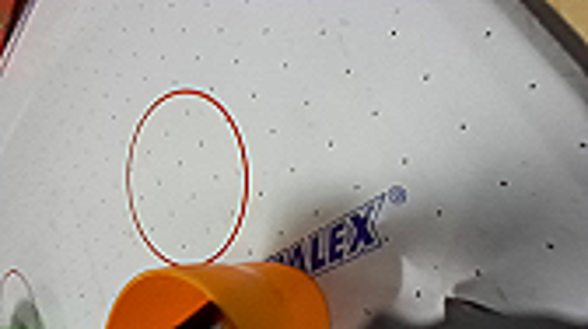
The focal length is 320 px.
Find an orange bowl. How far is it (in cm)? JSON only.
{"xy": [218, 295], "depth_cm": 11.1}
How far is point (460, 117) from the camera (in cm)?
12.7
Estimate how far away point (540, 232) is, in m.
0.11
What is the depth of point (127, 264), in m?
0.26
